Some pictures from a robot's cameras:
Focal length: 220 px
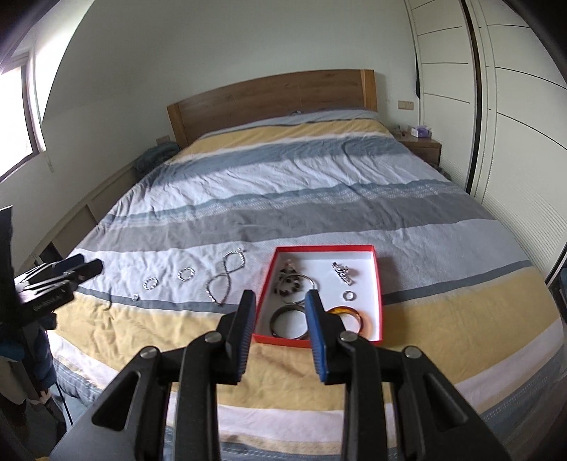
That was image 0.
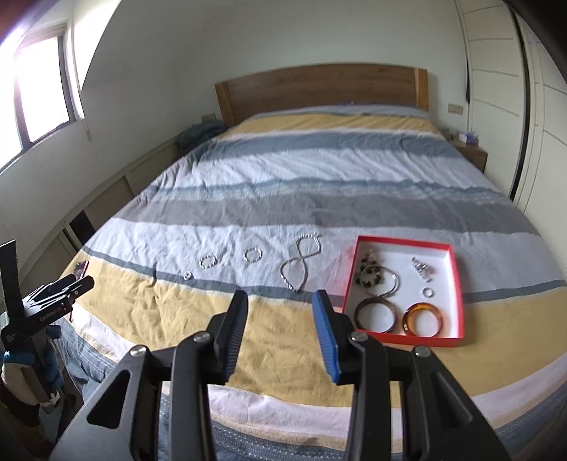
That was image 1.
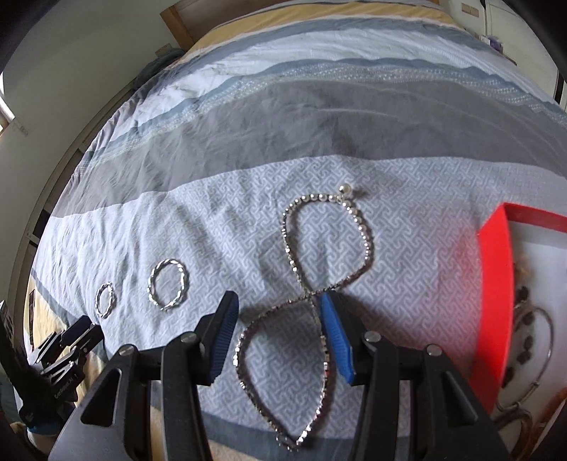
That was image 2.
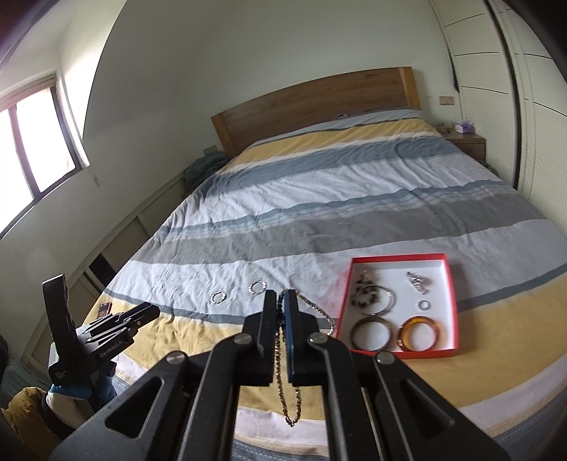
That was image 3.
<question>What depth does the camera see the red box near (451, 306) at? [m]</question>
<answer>0.275 m.</answer>
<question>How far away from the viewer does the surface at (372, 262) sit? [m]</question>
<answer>0.424 m.</answer>
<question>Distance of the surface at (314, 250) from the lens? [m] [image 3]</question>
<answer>0.544 m.</answer>
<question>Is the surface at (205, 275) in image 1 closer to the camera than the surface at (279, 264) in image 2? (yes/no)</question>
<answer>No.</answer>
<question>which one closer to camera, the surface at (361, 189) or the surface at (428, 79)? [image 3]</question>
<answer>The surface at (361, 189).</answer>
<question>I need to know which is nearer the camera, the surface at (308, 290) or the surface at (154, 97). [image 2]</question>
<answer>The surface at (308, 290).</answer>
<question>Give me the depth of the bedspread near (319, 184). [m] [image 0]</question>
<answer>0.728 m.</answer>
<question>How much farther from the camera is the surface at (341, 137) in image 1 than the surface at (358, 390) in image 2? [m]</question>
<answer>0.987 m.</answer>
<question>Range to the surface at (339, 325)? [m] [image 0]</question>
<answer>0.087 m.</answer>
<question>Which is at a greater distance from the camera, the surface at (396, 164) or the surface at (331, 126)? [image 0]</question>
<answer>The surface at (331, 126).</answer>
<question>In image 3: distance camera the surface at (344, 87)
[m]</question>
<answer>1.388 m.</answer>
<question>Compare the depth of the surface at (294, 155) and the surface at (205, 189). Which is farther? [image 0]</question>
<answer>The surface at (294, 155).</answer>
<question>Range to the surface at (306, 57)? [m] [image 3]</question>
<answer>1.320 m.</answer>
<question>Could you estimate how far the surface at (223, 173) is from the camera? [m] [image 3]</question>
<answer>1.532 m.</answer>
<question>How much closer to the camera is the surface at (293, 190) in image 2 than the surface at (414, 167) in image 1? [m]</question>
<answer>0.542 m.</answer>
